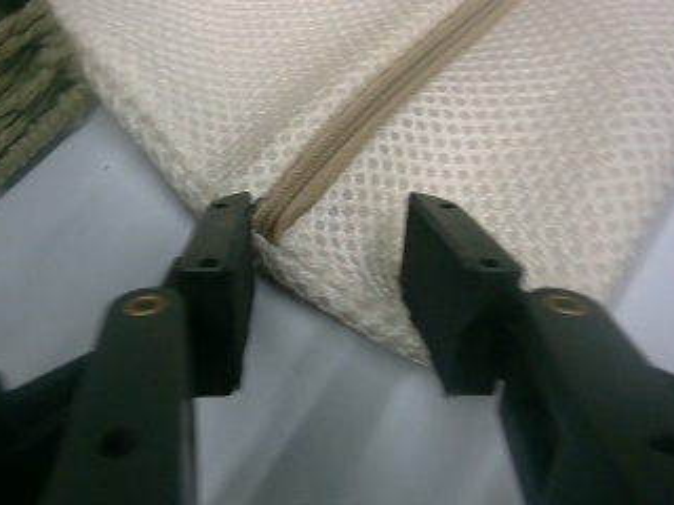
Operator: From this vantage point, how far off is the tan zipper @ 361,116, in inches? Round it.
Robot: It's roughly 4 inches from the lens.
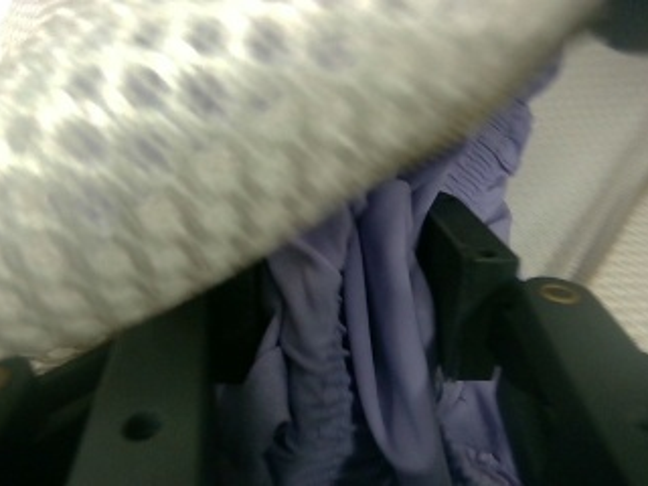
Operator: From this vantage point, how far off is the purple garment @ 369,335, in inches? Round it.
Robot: It's roughly 4 inches from the lens.
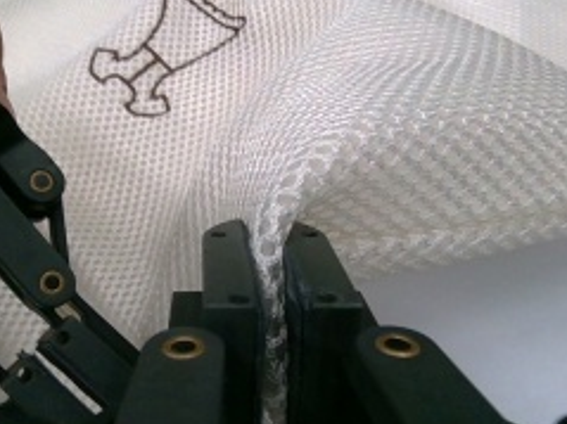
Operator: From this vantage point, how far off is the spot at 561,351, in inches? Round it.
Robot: It's roughly 7 inches from the lens.
